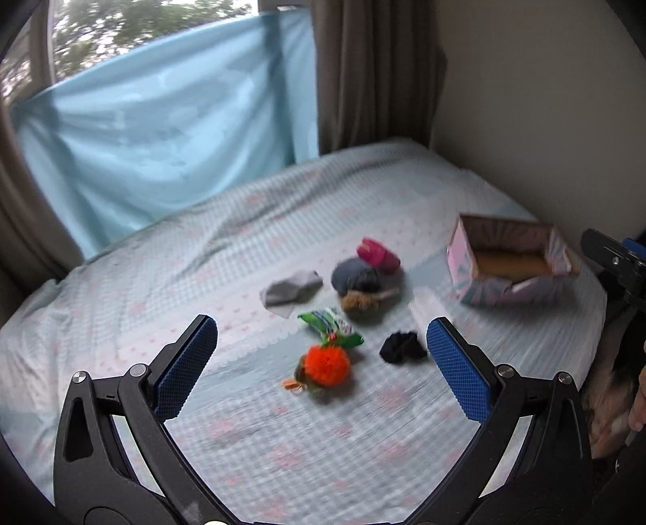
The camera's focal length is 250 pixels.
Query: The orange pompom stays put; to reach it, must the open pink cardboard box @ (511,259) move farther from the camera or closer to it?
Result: closer
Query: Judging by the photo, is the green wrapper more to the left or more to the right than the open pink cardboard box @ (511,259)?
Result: left
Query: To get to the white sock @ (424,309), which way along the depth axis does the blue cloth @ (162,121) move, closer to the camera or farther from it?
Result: closer
